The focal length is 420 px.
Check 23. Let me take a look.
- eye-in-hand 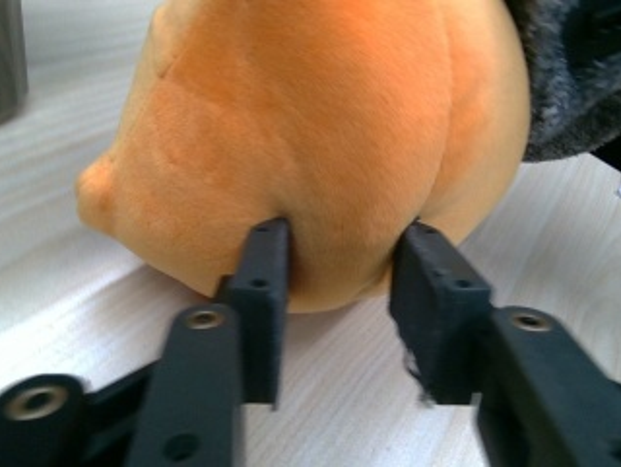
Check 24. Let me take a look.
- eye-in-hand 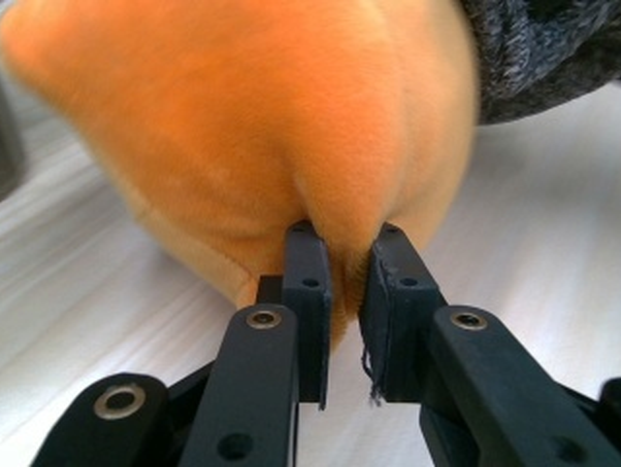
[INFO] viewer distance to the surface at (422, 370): 76 mm.
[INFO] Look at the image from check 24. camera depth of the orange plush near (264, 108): 105 mm.
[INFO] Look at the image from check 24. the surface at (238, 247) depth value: 119 mm.
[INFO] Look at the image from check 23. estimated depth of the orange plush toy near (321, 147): 95 mm.
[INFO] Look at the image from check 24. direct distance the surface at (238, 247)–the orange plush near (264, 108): 39 mm.
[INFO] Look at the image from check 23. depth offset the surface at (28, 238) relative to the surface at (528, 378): 92 mm.
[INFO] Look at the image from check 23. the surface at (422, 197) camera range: 94 mm.
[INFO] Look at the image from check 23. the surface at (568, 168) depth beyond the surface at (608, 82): 178 mm.
